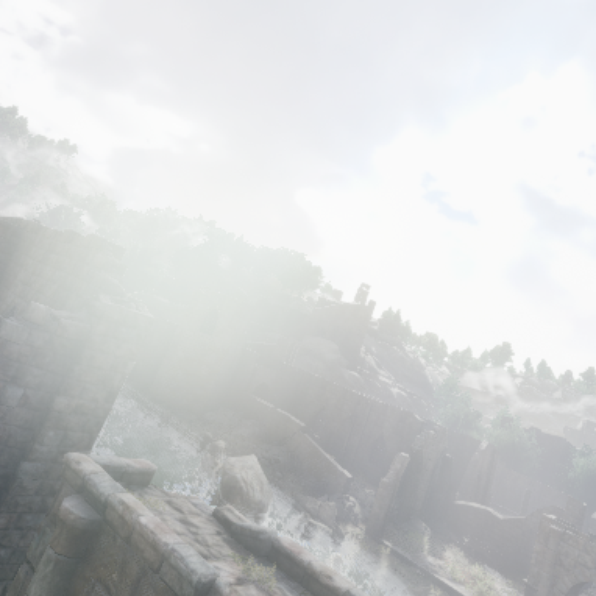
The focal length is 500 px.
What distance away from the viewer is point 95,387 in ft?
40.0

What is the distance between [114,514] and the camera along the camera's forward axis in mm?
7468

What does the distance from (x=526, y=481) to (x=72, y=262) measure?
67139 millimetres

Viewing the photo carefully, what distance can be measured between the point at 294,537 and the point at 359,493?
33.0ft

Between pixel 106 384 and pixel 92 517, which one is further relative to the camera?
pixel 106 384

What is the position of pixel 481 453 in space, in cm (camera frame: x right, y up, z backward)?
(1798, -1478, -5072)

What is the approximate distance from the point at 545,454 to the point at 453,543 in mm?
48060

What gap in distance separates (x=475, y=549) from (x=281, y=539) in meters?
38.0

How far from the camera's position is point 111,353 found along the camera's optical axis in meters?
12.3

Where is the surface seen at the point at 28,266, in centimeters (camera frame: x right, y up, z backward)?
(-912, 118, -1735)

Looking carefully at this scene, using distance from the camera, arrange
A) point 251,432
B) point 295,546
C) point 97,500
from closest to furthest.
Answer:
point 97,500
point 295,546
point 251,432

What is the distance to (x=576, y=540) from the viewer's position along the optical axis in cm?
3025

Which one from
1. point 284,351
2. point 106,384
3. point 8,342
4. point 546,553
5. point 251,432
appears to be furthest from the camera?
point 284,351

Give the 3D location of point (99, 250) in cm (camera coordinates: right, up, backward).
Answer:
(-552, 140, -1409)

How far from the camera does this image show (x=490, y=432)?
7425cm

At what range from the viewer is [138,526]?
7.10 meters

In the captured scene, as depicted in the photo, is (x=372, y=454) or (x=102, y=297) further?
(x=372, y=454)

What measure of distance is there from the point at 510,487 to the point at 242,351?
4240 centimetres

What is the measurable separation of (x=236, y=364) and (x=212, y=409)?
4.96m

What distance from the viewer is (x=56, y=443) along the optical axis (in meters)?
11.9

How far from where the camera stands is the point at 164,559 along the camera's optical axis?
6684 millimetres

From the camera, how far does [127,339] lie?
12437 mm

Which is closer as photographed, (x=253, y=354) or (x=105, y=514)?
(x=105, y=514)
